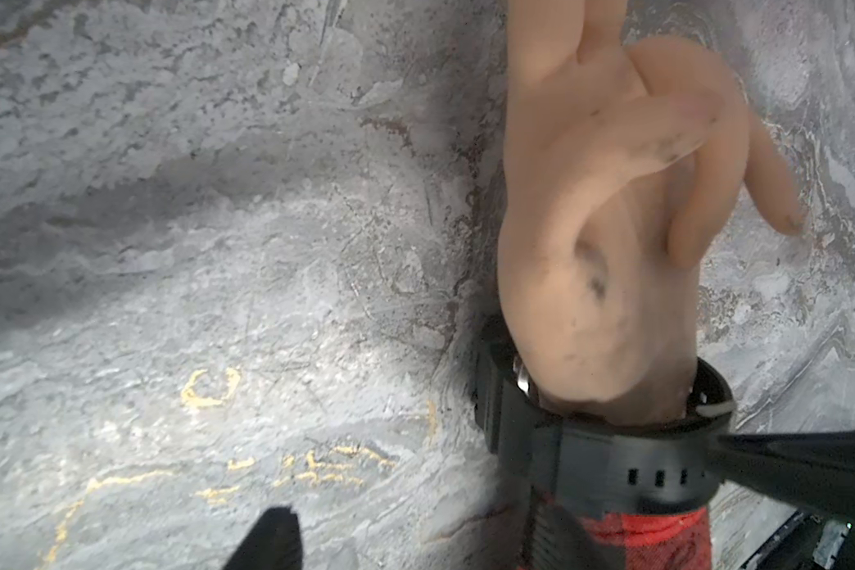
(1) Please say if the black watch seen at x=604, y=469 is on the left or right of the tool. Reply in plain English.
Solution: To center on the black watch seen at x=604, y=469, the arm must translate right.
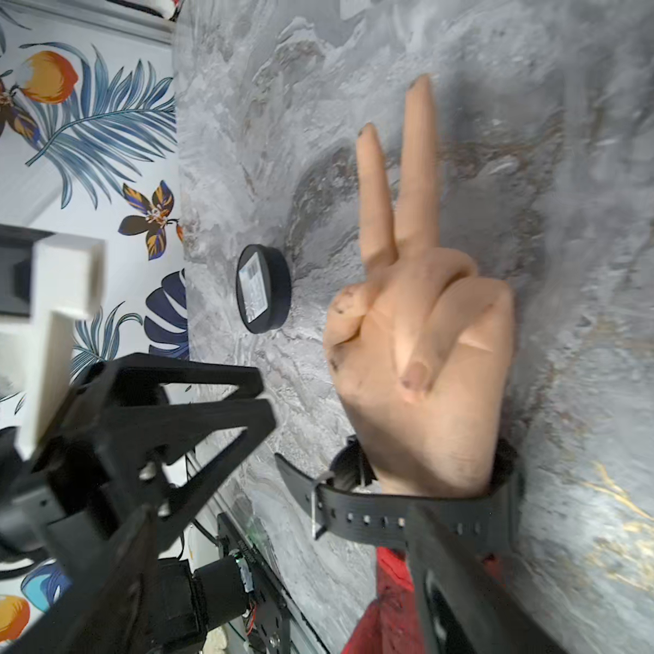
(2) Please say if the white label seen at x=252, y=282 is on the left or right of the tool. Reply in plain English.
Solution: To center on the white label seen at x=252, y=282, the arm must translate left.
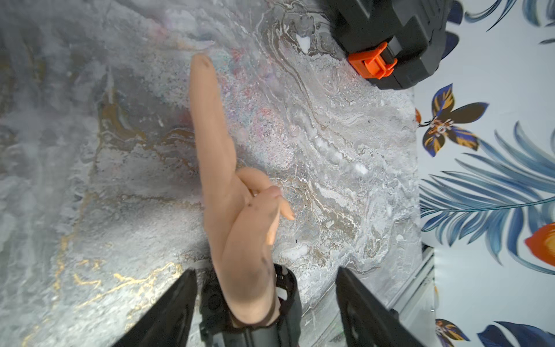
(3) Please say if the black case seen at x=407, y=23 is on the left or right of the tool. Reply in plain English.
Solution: To center on the black case seen at x=407, y=23, the arm must translate right.
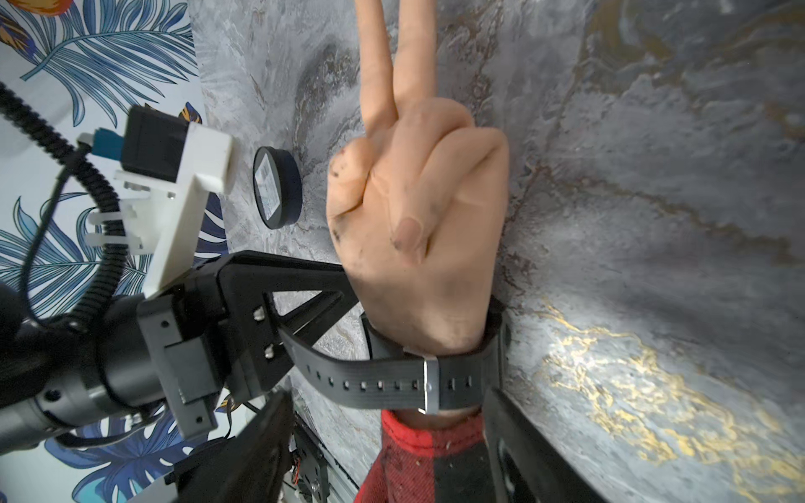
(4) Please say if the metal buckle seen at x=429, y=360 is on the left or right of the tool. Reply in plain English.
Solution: To center on the metal buckle seen at x=429, y=360, the arm must translate right.
